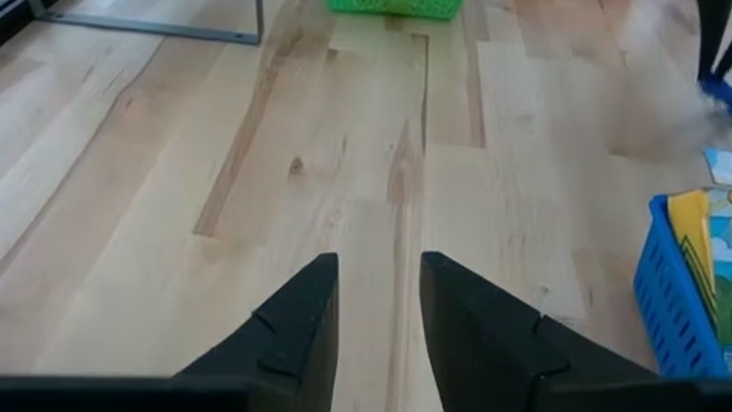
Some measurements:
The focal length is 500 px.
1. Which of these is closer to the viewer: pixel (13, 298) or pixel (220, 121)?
Pixel (13, 298)
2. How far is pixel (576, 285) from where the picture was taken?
About 0.277m
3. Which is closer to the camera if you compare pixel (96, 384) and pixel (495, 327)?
Pixel (96, 384)
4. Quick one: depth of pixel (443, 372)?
About 0.092m
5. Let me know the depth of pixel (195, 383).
About 0.035m
